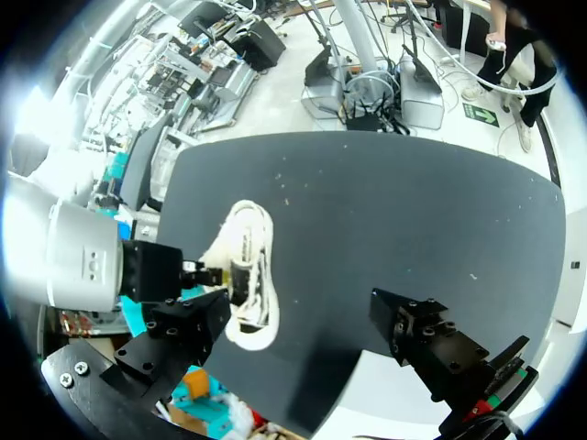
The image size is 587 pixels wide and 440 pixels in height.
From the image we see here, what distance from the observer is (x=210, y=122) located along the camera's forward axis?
1818mm

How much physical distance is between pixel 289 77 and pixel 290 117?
606mm

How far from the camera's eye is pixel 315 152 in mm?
344

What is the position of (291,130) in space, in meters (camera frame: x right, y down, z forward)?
(-0.053, -0.696, 1.311)

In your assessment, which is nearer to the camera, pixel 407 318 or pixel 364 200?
pixel 407 318

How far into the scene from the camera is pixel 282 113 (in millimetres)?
1396

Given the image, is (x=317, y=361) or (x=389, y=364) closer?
(x=389, y=364)

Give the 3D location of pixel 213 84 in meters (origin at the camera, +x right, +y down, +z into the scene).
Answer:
(-0.861, -1.420, 1.441)

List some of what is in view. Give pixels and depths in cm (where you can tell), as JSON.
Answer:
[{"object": "shoe", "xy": [252, 325]}, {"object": "table", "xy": [413, 220], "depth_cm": 25.1}]

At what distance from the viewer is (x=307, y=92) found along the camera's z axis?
3.042 feet

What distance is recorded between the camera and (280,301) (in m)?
0.33

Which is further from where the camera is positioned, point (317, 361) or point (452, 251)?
point (317, 361)

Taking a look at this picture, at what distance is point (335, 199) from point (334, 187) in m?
0.02

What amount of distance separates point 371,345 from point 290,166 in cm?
35.1

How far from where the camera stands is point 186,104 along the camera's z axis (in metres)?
2.34

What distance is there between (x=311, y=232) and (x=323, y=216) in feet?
0.11

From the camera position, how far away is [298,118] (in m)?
1.31

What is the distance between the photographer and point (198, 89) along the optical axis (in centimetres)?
171.1
